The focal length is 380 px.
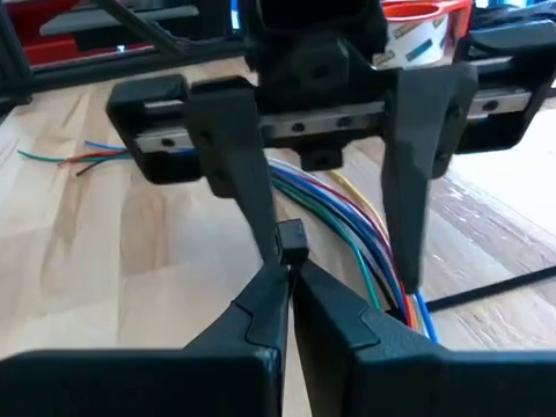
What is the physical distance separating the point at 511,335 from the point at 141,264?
0.172 m

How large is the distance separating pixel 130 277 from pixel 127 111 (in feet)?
0.279

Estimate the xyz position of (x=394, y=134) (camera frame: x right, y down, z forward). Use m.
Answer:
(0.042, -0.026, 0.138)

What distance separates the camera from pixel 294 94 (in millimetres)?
161

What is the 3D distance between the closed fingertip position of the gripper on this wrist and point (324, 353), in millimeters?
38

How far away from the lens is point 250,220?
131mm

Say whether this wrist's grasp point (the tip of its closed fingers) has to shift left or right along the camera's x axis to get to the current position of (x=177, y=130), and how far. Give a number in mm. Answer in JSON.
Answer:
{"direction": "left", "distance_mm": 49}

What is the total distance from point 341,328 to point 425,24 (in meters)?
0.461

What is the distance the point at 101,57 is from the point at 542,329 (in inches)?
24.75

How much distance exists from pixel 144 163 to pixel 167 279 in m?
0.059

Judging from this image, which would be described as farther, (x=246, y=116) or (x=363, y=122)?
(x=363, y=122)

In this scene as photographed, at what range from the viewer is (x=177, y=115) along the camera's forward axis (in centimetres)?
16.8

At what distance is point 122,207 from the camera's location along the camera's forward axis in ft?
0.812

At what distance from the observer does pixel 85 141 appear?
34.8cm

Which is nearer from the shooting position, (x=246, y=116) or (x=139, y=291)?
(x=246, y=116)

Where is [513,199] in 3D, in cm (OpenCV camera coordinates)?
(13.5, -0.5, 22.4)

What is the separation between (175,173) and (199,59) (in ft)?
1.385

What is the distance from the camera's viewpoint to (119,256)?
0.206m

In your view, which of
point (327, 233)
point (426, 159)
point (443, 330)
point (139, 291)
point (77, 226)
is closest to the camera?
point (426, 159)

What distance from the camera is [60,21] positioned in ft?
2.695

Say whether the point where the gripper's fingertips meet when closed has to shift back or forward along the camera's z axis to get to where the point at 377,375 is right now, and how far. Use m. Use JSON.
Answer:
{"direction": "back", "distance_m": 0.058}

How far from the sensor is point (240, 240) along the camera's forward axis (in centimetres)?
21.1

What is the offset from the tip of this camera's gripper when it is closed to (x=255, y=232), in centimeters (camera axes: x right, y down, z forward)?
(-1.2, -1.1, 2.0)

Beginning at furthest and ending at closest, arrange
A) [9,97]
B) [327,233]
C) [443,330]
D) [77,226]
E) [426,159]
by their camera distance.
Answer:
[9,97] > [77,226] > [327,233] > [443,330] > [426,159]

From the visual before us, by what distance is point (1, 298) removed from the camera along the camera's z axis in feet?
0.605

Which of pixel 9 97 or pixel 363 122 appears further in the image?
pixel 9 97

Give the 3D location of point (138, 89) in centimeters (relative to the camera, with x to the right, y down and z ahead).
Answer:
(-5.8, -4.9, 15.3)
